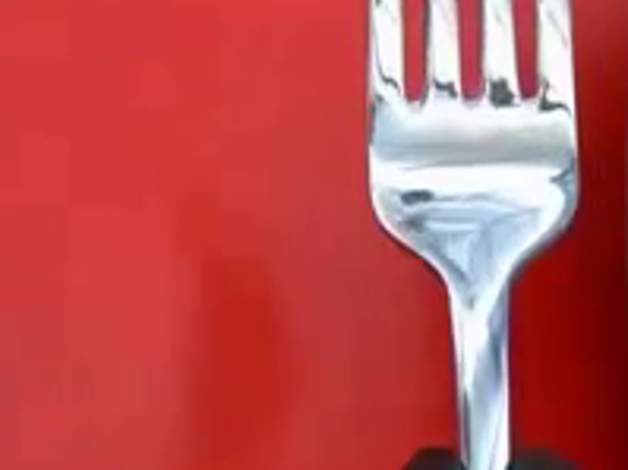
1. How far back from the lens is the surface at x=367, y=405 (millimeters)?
152 mm
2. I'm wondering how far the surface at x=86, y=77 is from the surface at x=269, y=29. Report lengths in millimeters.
34 mm
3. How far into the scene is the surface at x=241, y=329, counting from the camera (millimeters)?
147 mm
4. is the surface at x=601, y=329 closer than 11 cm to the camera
no
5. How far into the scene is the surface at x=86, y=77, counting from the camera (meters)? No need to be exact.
0.15 m
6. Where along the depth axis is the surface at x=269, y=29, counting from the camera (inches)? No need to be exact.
7 in
